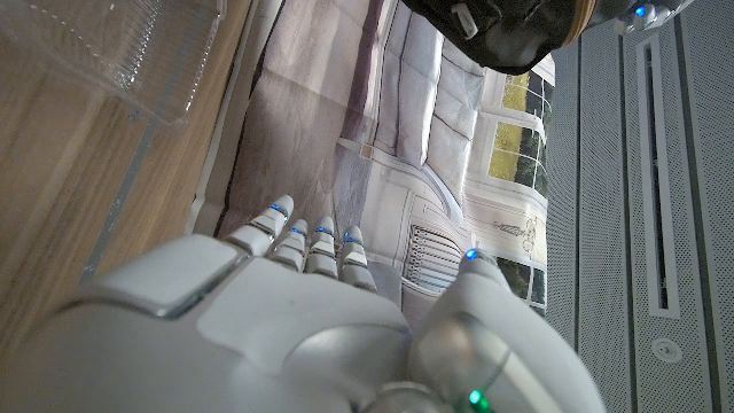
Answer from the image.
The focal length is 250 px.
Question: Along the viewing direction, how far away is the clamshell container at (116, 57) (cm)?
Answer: 20.2

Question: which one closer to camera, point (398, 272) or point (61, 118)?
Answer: point (61, 118)

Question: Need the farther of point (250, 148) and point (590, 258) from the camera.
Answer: point (590, 258)

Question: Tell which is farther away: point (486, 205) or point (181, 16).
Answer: point (486, 205)

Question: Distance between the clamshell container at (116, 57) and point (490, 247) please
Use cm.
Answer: 74.9

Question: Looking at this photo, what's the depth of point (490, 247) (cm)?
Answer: 68.3

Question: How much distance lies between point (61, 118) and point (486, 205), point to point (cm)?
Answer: 75.3

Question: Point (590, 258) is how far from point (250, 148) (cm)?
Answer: 148.9

